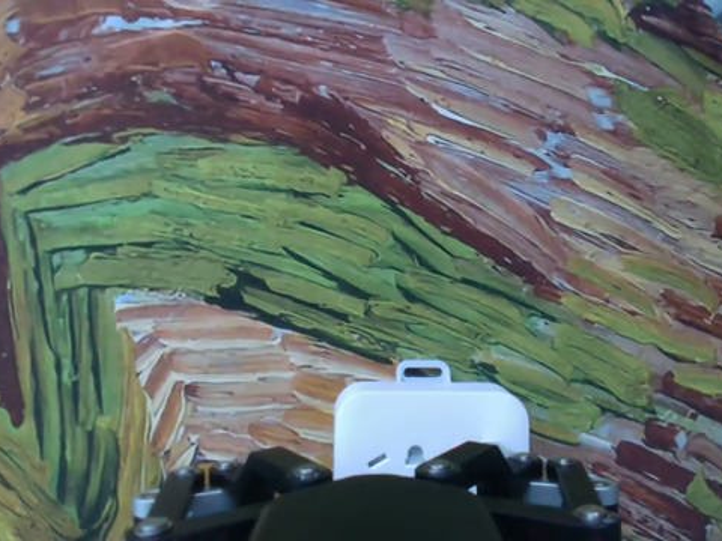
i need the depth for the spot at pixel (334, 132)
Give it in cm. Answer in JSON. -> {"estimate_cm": 28.0}
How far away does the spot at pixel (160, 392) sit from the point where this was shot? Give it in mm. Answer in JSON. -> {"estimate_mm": 274}
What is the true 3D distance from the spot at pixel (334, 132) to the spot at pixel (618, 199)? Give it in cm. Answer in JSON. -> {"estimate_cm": 12.3}
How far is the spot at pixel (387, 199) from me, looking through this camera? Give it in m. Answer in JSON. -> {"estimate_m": 0.281}
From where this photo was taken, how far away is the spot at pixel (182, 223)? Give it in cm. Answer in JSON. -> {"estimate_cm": 27.6}
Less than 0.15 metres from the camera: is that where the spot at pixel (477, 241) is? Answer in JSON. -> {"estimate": false}
